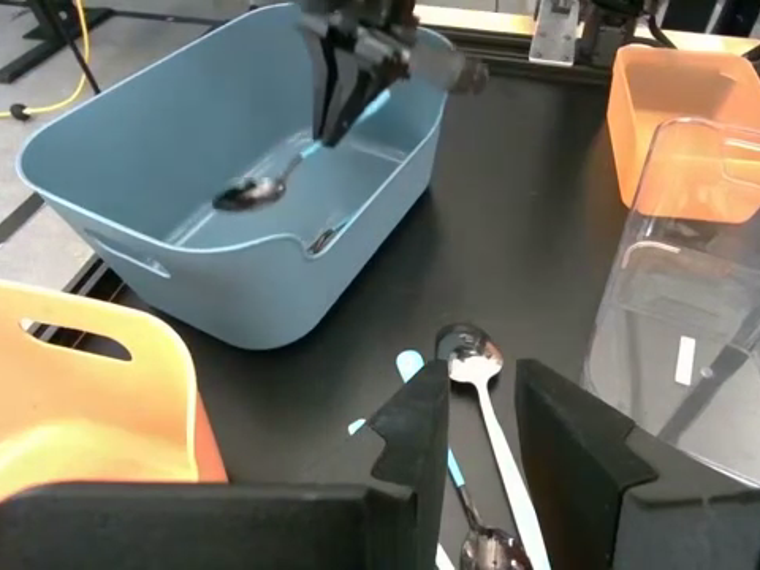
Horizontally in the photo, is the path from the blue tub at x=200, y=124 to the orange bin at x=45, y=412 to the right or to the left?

left

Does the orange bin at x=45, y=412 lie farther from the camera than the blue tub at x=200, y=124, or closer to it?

closer

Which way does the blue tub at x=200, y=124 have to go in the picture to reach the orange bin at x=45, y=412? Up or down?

down

